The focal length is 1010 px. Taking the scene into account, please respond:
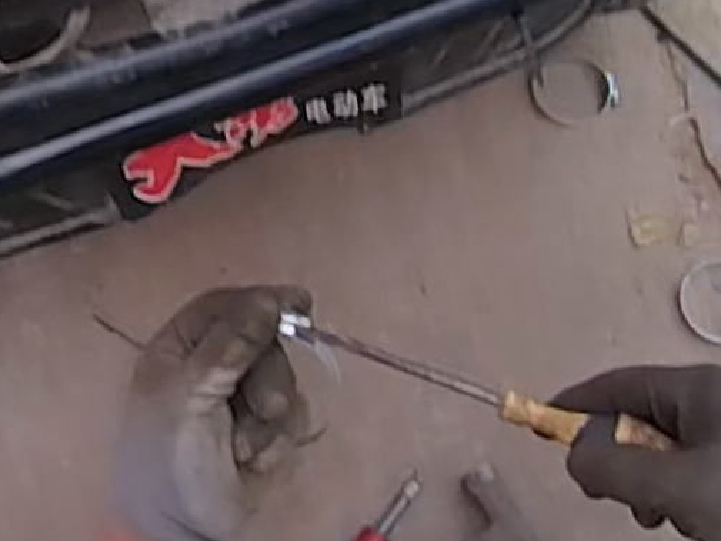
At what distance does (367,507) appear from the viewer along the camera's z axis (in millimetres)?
736

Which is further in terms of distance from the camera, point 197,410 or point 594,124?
point 594,124

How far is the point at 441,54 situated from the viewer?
0.599 meters

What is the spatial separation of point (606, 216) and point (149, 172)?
1.360ft

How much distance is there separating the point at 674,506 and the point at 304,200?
444 millimetres

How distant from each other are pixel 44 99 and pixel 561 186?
0.478m

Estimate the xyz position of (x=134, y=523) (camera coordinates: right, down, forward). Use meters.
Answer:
(-0.107, 0.120, 0.482)

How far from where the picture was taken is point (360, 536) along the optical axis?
713 mm

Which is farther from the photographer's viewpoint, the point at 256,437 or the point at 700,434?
the point at 256,437

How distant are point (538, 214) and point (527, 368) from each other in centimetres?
13.1

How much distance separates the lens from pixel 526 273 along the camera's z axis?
81.0cm

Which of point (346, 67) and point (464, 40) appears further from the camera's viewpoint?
point (464, 40)

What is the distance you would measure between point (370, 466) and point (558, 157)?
30.4 centimetres

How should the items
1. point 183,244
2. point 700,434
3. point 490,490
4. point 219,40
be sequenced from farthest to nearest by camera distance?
point 183,244, point 490,490, point 219,40, point 700,434

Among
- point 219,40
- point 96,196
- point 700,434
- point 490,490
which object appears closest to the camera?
point 700,434

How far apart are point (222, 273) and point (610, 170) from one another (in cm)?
33.2

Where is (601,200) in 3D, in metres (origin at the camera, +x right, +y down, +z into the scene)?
(0.200, -0.058, 0.831)

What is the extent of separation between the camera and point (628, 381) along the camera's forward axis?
1.546 feet

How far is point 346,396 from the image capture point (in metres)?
0.754

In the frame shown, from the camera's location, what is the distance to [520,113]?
85.9cm

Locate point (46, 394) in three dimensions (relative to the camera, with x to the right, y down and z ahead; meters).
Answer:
(-0.232, 0.092, 0.751)

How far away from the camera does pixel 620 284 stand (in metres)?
0.808

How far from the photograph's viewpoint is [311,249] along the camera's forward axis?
0.797 metres
